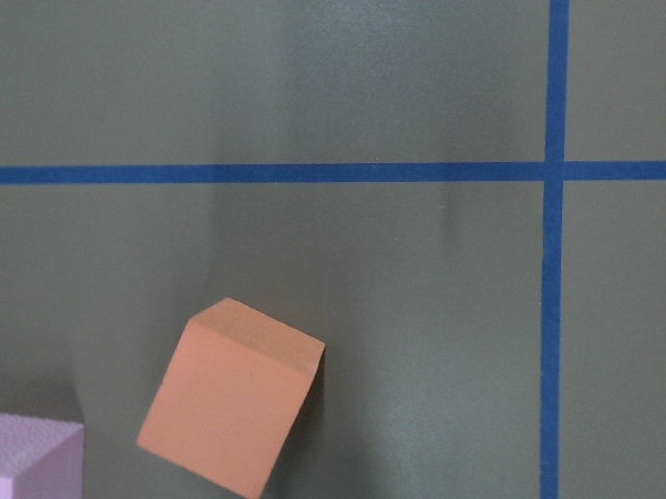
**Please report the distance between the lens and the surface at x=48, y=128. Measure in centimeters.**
The estimated depth of the surface at x=48, y=128 from the camera is 27.2 centimeters.

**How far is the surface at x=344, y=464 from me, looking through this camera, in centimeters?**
Measured from the camera, the surface at x=344, y=464 is 27.4 centimeters away.

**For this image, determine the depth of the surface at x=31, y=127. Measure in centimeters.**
From the viewpoint of this photo, the surface at x=31, y=127 is 27.3 centimeters away.

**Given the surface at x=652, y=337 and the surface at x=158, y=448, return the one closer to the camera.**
The surface at x=652, y=337 and the surface at x=158, y=448 differ in depth, and the closer of them is the surface at x=158, y=448.

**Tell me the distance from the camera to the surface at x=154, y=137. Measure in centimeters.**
Relative to the camera, the surface at x=154, y=137 sits at a depth of 26.9 centimeters.

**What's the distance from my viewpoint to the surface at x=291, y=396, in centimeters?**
Along the camera's viewing axis, the surface at x=291, y=396 is 20.6 centimeters out.

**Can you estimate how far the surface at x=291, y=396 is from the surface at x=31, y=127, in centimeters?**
The actual distance between the surface at x=31, y=127 and the surface at x=291, y=396 is close to 21.4 centimeters.

